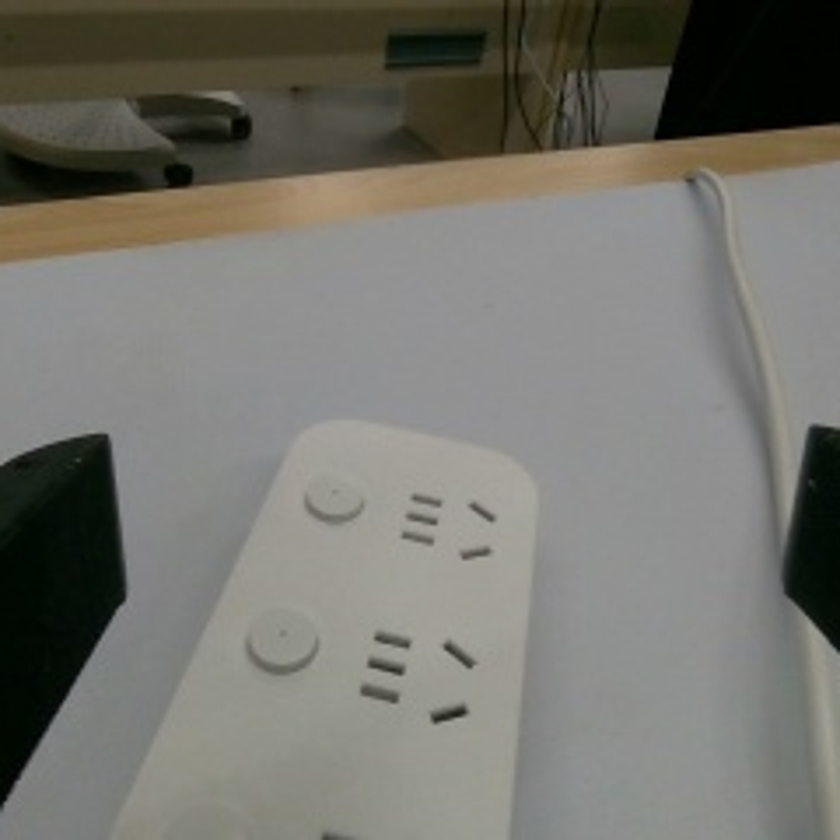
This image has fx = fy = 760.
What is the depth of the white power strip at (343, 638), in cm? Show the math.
True size: about 6.6 cm
Edges: (207, 627), (521, 654)
Size in pixels = sqrt((521 - 207)^2 + (654 - 627)^2) = 315 px
Distance = focal length * true size / size in pixels = 760 * 6.6 / 315 = 15.9 cm
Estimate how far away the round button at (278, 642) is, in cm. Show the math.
True size: about 1.4 cm
Edges: (250, 642), (316, 642)
Size in pixels = 316 - 250 = 66 px
Distance = focal length * true size / size in pixels = 760 * 1.4 / 66 = 16.1 cm
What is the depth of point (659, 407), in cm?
27.6
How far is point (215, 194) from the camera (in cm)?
41.4
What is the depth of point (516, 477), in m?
0.199
